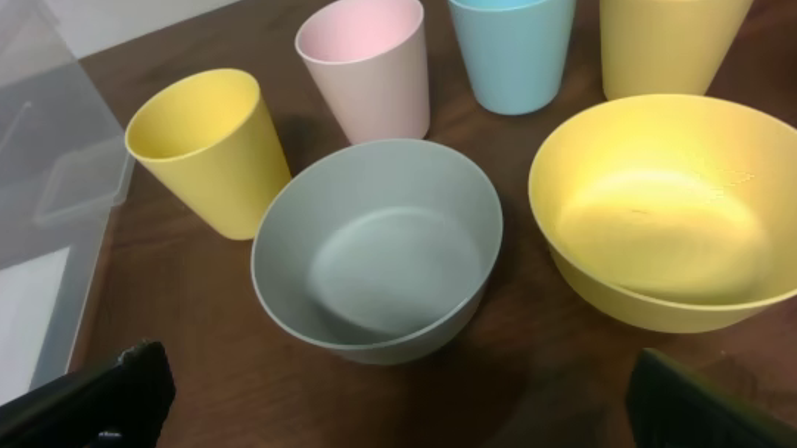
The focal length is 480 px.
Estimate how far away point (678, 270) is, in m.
0.223
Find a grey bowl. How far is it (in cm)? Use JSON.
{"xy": [377, 243], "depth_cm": 27.3}
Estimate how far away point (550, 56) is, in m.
0.276
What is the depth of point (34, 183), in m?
0.278
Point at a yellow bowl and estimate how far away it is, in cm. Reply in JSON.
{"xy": [693, 202], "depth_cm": 24.3}
